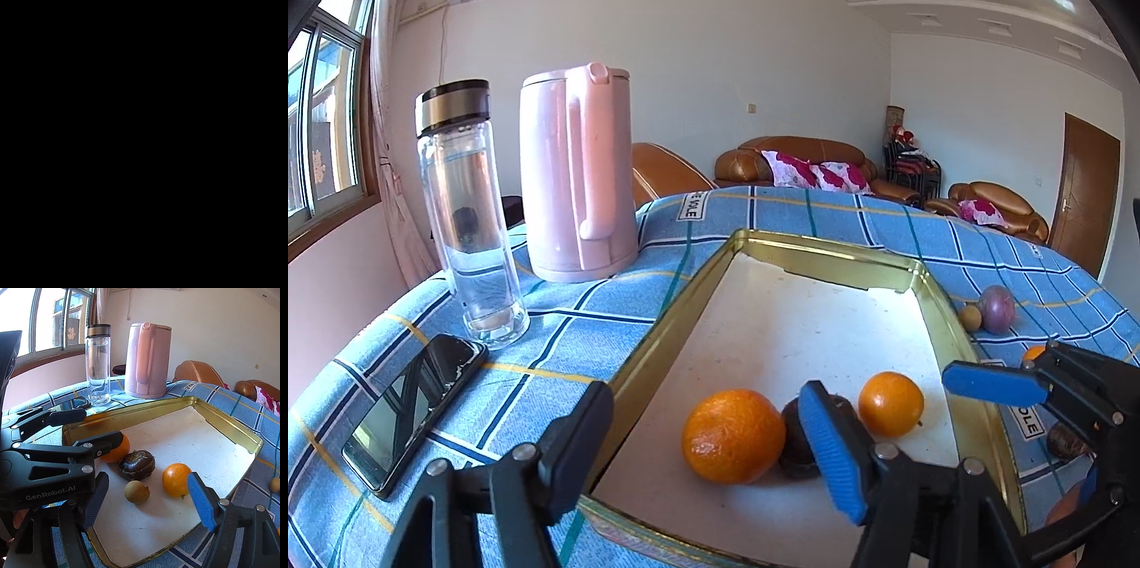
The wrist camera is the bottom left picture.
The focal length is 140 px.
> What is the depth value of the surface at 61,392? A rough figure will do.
37 cm
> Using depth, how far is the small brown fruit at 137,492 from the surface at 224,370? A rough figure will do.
266 cm
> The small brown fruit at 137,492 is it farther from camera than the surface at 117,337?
No
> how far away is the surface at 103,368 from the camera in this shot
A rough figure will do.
31 cm
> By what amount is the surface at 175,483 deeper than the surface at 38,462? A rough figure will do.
6 cm
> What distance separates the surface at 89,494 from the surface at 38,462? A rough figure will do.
4 cm
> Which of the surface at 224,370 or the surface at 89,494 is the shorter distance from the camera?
The surface at 89,494
